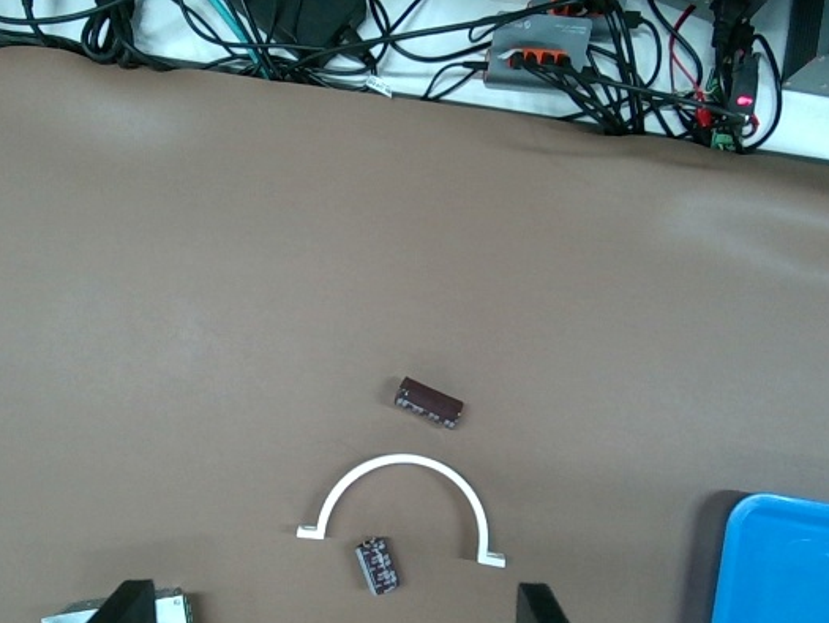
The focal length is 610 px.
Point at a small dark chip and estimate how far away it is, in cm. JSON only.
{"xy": [417, 397], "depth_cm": 58.2}
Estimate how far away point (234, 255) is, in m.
0.606
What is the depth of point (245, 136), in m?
0.612
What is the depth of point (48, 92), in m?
0.609
